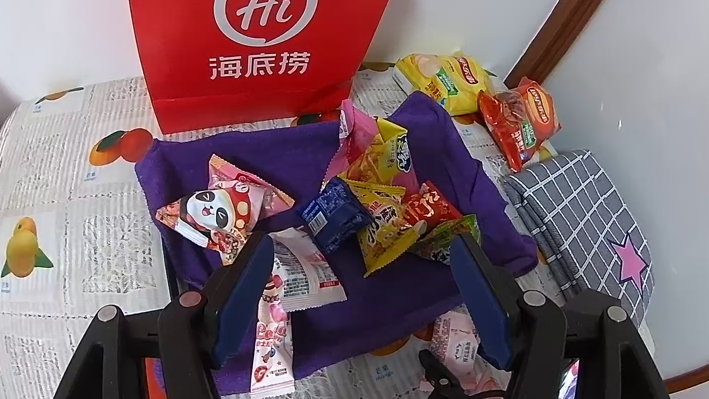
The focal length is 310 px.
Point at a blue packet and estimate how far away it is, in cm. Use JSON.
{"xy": [335, 214], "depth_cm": 25.4}
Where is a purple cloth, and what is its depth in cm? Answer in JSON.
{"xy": [407, 294], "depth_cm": 26.2}
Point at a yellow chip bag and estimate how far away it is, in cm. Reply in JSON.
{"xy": [452, 80], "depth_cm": 41.7}
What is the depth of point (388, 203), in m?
0.255
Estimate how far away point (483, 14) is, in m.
0.474
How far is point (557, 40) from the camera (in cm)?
54.2
